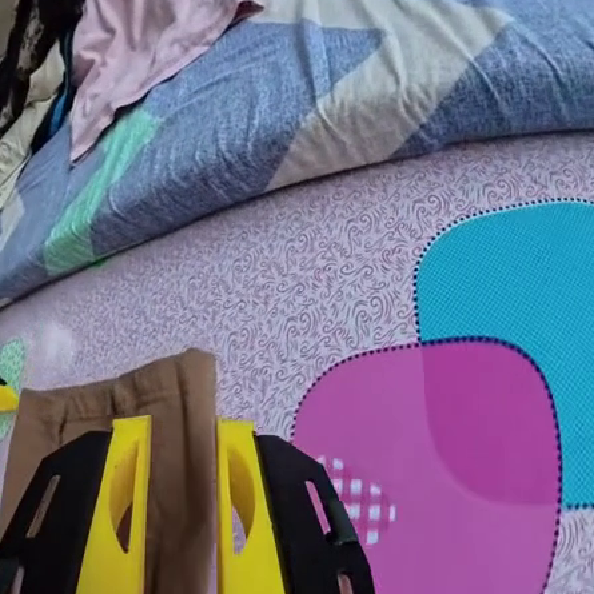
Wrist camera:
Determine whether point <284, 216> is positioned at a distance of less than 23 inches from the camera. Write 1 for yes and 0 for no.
1
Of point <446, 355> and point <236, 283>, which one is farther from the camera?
Point <236, 283>
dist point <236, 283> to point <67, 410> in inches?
10.2 inches
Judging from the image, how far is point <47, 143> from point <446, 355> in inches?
34.5 inches
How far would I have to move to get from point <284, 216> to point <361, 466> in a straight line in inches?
9.0 inches
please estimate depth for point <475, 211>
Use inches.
10.9 inches
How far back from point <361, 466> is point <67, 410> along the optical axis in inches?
5.8 inches
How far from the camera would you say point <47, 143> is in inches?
28.1 inches
